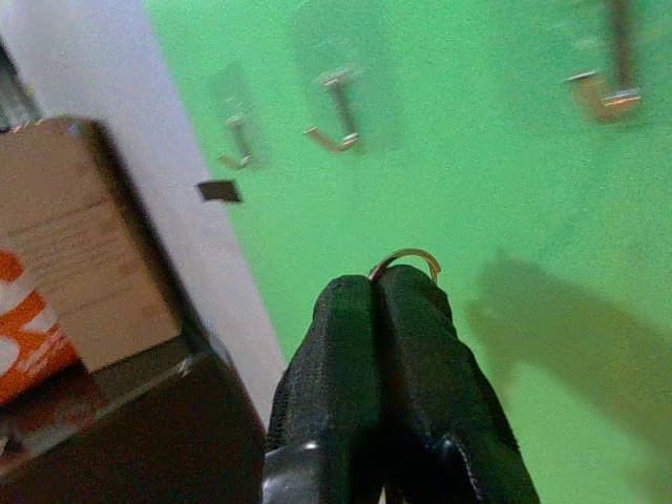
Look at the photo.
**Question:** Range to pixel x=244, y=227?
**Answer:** 12.2 in, roughly.

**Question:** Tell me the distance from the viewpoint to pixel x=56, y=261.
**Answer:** 25.7 in or so.

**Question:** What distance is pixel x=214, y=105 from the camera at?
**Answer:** 9.9 in or so.

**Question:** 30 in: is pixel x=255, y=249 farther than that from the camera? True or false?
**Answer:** false

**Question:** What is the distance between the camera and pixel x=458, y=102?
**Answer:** Roughly 4.4 in.

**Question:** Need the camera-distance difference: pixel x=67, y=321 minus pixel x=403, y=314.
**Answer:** Roughly 23.8 in.

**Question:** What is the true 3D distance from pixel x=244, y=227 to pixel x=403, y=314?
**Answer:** roughly 9.8 in

